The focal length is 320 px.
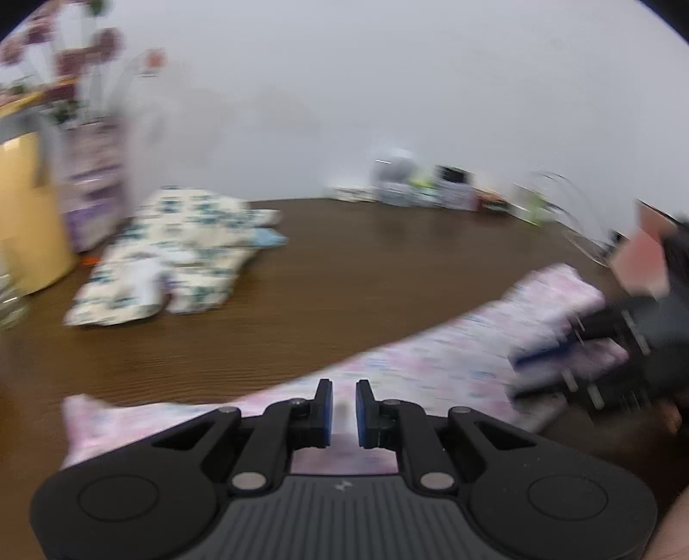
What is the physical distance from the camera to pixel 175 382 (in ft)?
0.804

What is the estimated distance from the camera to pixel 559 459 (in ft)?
0.190

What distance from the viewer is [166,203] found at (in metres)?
0.401

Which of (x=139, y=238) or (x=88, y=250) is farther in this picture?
(x=88, y=250)

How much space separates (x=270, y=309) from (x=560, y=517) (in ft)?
1.078

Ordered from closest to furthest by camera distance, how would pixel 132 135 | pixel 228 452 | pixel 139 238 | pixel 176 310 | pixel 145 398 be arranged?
pixel 228 452 < pixel 145 398 < pixel 176 310 < pixel 139 238 < pixel 132 135

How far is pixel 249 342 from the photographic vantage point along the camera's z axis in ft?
0.972

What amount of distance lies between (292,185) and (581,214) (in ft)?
3.508

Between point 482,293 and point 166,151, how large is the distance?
69.7cm

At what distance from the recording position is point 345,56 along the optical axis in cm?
54.6

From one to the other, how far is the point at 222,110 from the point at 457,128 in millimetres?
577

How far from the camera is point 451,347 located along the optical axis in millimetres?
268

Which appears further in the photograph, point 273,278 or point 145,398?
point 273,278

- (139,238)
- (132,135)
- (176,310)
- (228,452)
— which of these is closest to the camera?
(228,452)

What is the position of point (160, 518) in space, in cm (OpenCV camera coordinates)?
(-3.3, 3.7, 4.2)

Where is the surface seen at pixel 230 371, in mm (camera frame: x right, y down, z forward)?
(-100, 51, 263)

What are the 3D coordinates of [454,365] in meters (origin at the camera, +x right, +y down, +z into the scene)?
(0.091, 0.044, 0.254)

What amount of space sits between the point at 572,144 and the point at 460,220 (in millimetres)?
646

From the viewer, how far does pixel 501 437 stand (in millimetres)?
81

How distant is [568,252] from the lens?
598mm

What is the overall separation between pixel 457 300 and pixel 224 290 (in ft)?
0.926

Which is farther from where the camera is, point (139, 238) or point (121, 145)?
point (121, 145)

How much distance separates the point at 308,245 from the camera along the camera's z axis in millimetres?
484
